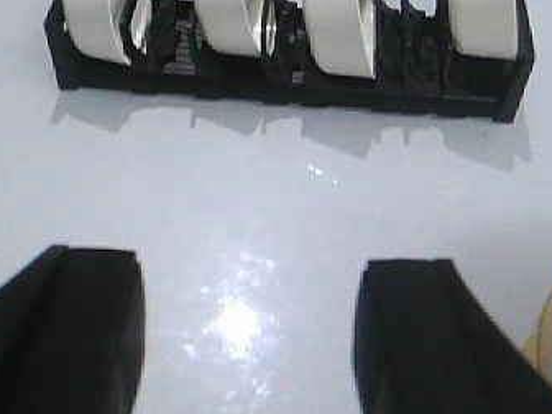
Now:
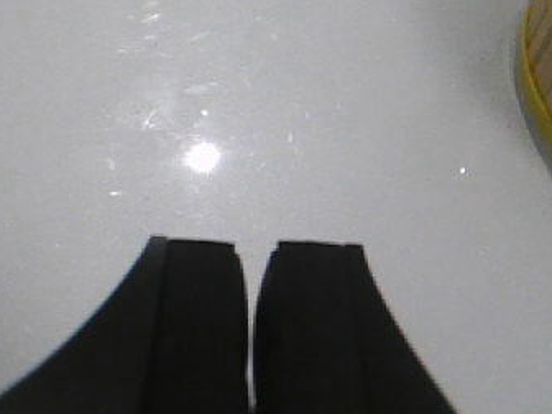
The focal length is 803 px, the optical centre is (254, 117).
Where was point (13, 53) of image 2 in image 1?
out of view
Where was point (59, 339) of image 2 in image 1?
out of view
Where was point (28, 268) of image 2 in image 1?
out of view
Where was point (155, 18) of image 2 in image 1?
[192, 379]
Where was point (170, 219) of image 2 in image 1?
out of view
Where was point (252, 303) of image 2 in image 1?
out of view
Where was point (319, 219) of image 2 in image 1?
out of view
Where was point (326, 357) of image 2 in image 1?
on the gripper
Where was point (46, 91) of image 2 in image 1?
out of view
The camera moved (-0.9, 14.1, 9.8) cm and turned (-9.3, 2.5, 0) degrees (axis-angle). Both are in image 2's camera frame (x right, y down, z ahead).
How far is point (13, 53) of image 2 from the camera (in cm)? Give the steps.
Same point in image 1: out of view, so can't triangulate
Depth ≈ 43.7 cm
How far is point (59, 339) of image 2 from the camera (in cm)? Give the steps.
Same point in image 1: out of view, so can't triangulate
Depth ≈ 35.5 cm
